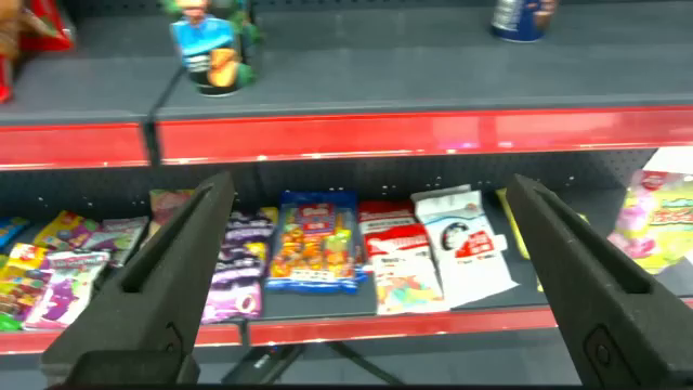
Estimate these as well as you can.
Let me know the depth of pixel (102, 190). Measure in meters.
It's about 0.786m away.

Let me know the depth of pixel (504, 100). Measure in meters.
It's about 0.338m away.

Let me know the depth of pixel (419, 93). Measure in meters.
It's about 0.348m away.

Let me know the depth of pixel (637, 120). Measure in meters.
It's about 0.340m away.

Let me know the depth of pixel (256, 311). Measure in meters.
It's about 0.617m away.

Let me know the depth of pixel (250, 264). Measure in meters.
It's about 0.676m away.

